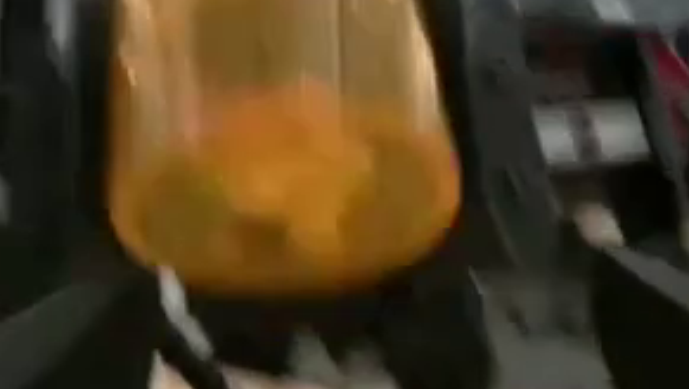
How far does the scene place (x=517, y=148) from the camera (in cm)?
16.5

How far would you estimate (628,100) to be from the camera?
0.184 m

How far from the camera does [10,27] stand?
21.82 inches

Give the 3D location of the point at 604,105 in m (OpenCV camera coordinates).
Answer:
(0.061, -0.021, 0.184)

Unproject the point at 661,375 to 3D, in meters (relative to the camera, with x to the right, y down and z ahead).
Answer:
(0.037, 0.021, 0.093)

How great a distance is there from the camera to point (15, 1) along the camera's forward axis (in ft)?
1.810

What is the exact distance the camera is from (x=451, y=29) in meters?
0.168

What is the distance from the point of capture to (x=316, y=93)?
0.310 ft

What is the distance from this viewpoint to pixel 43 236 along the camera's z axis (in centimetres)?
15.0

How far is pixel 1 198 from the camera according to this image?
0.504ft

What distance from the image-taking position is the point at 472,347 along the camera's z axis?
2.076ft

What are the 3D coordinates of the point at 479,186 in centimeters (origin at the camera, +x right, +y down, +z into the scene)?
(2.7, -0.2, 16.0)

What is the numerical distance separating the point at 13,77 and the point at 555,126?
0.122 meters
